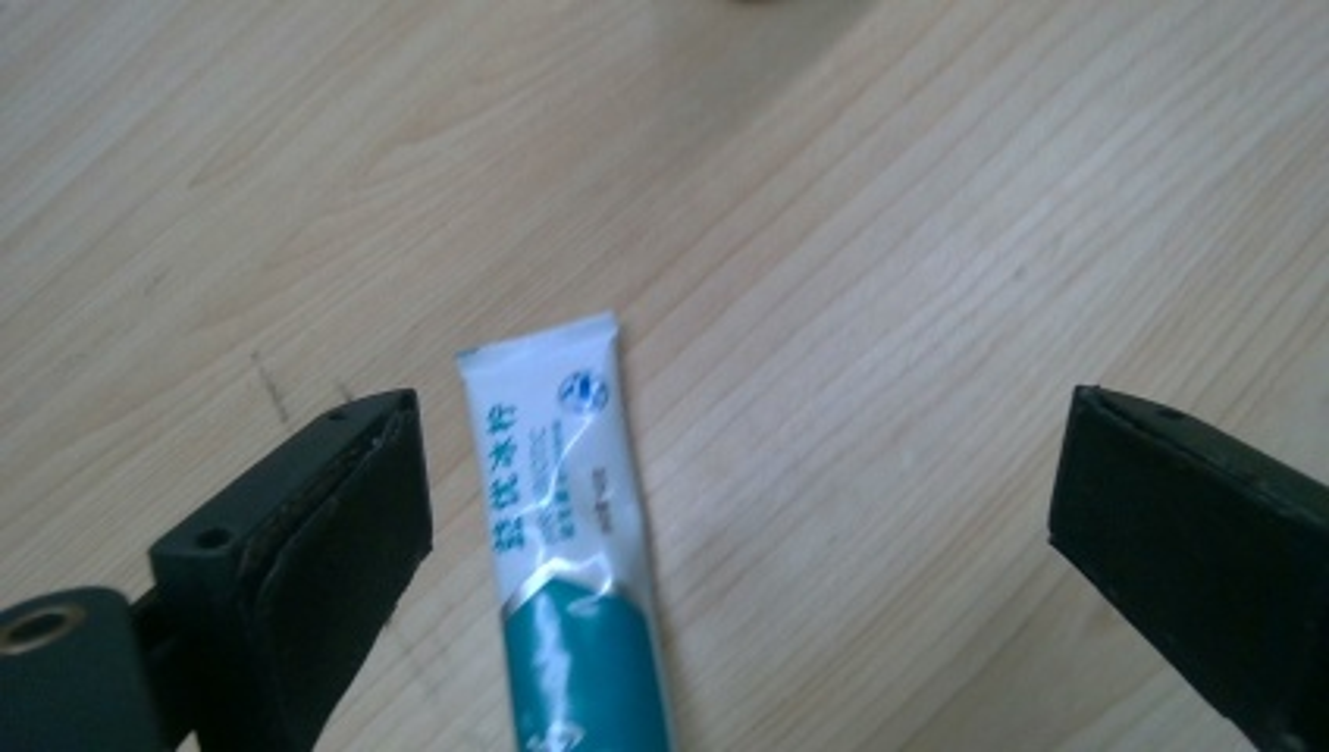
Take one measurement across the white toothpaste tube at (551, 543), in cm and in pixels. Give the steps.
Real size ~ 3.5 cm
Edge pixels: (495, 552), (643, 531)
Size in the image = sqrt((643 - 495)**2 + (552 - 531)**2) = 149 px
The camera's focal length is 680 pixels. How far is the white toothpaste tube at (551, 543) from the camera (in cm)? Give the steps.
Depth = focal length * real size / size in the image = 680 * 3.5 / 149 = 16.0 cm
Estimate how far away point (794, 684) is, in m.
0.15
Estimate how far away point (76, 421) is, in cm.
23.1
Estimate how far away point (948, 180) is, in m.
0.18
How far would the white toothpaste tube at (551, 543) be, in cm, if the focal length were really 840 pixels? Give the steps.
Depth = focal length * real size / size in the image = 840 * 3.5 / 149 = 19.7 cm
